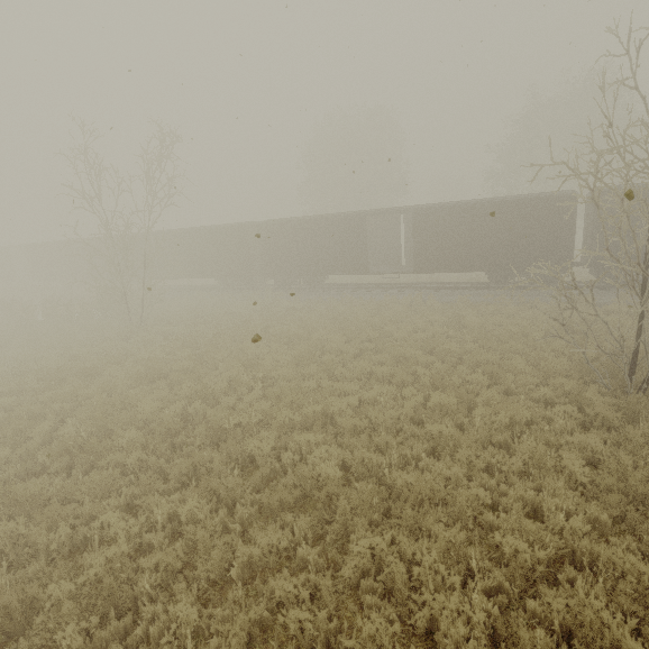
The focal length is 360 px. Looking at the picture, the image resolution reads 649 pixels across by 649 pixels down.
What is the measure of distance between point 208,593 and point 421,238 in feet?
61.7

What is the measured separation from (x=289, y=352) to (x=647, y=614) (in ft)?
34.3

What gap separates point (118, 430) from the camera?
8368 mm

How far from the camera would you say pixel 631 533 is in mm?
5145

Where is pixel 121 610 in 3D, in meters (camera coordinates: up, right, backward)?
(-3.73, -2.64, -4.91)

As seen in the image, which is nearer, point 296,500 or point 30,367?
point 296,500

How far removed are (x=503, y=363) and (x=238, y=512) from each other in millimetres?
8514

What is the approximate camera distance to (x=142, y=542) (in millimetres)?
5937

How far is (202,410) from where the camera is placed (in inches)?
381

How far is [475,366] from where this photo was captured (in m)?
10.8

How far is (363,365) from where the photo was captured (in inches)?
431

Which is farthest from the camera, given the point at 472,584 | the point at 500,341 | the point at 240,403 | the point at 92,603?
the point at 500,341

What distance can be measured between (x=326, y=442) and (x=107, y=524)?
13.0 ft

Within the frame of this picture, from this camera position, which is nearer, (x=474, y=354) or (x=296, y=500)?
(x=296, y=500)

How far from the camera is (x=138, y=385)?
456 inches

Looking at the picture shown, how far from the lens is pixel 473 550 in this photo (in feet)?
14.8

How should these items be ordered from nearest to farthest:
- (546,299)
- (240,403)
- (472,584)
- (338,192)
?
(472,584)
(240,403)
(546,299)
(338,192)

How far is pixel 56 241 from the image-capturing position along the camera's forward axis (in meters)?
34.8

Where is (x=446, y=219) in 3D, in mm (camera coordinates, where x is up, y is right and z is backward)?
(5773, 6714, -19271)

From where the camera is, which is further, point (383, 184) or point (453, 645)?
point (383, 184)

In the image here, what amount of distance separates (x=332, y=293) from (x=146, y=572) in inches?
774

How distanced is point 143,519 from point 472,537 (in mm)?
5085
